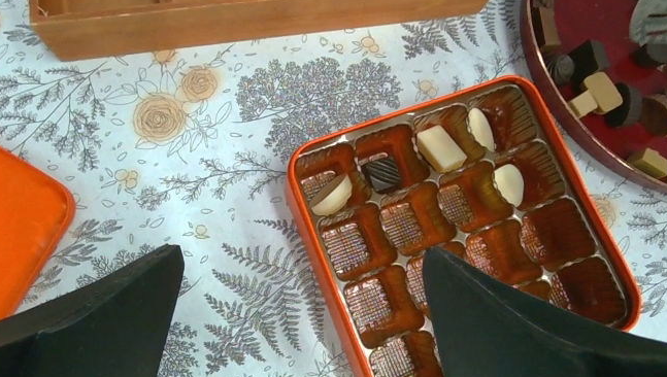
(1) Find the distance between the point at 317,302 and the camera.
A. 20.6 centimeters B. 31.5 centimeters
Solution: B.
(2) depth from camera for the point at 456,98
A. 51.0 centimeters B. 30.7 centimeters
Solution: B.
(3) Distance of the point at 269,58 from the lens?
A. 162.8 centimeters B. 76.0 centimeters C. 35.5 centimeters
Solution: C.
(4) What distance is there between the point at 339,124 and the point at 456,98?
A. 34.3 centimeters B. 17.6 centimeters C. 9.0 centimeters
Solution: C.
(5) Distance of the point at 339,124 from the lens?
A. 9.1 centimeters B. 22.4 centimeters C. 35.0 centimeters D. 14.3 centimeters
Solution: C.
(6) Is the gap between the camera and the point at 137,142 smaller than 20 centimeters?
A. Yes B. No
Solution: B.
